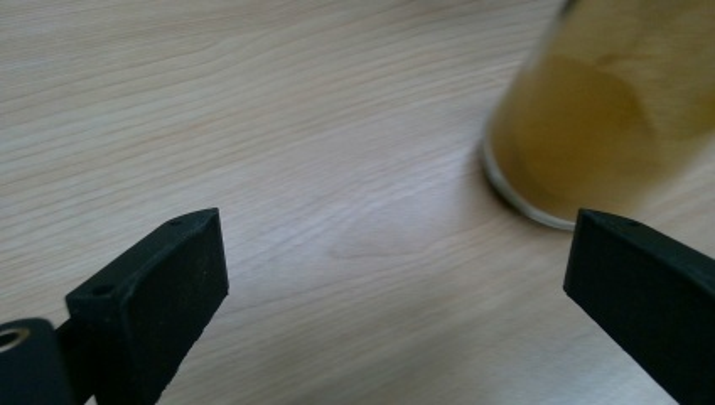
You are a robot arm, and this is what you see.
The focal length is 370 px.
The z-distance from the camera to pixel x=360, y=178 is 17.3 cm.
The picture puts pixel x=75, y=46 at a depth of 20.0 cm.
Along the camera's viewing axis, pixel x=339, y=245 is 17.0 cm out.
